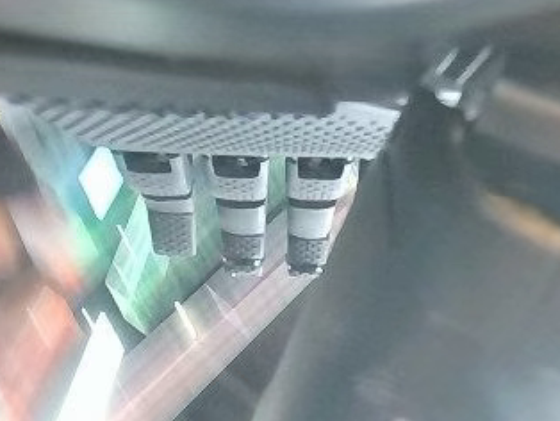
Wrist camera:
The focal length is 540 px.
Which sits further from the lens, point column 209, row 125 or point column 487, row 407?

Point column 209, row 125.

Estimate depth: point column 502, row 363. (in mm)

58 millimeters.

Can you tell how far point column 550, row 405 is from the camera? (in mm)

57 millimeters.

